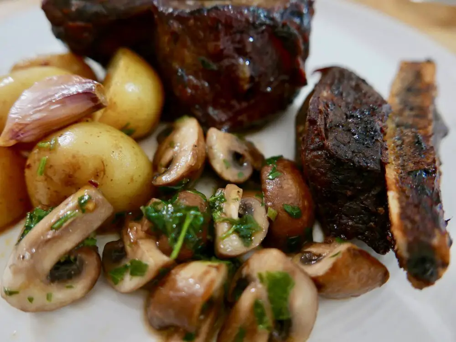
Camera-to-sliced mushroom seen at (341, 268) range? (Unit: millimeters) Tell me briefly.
Around 167 millimetres.

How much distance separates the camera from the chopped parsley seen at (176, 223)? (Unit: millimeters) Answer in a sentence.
The depth is 170 millimetres.

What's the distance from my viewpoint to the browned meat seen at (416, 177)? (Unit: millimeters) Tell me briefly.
Maybe 174 millimetres.

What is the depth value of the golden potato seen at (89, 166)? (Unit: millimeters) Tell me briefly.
Roughly 178 millimetres from the viewpoint.

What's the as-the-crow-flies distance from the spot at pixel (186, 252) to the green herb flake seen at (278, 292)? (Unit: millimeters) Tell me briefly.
31 millimetres

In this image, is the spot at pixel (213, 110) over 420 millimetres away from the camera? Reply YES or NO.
NO

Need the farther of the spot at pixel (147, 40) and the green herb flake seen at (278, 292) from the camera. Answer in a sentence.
It's the spot at pixel (147, 40).

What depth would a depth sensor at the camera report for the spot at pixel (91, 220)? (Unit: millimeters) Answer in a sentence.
I'd estimate 165 millimetres.

